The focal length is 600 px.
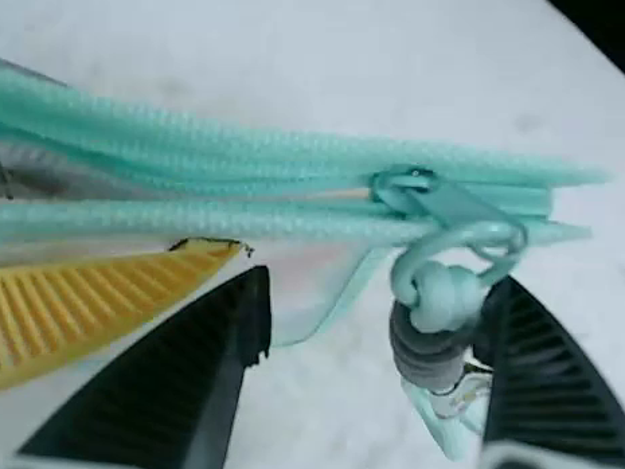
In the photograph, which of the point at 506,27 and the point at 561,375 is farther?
the point at 506,27

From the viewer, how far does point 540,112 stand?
39.2cm

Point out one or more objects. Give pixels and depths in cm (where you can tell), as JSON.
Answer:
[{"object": "grey bead", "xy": [430, 332], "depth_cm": 13.1}, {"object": "zipper slider", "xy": [411, 192]}]

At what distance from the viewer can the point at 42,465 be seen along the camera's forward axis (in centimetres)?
7.9

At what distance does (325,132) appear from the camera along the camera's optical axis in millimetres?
343

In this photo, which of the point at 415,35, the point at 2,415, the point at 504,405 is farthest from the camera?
the point at 415,35

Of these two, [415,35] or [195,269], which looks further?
[415,35]

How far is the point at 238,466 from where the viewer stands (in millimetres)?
266

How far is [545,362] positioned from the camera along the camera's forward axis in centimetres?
10.4

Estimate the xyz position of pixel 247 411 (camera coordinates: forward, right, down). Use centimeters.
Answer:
(27.5, -2.9, 7.9)

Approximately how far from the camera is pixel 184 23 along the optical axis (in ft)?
1.132

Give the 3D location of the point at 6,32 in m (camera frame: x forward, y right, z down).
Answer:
(0.313, -0.160, -0.105)

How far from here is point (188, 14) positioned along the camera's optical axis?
0.348 meters

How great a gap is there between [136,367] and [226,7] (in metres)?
0.302

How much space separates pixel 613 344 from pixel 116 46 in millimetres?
320

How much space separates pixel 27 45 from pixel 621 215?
0.358 meters

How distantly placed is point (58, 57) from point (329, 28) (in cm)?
15.9

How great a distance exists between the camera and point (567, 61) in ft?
1.366
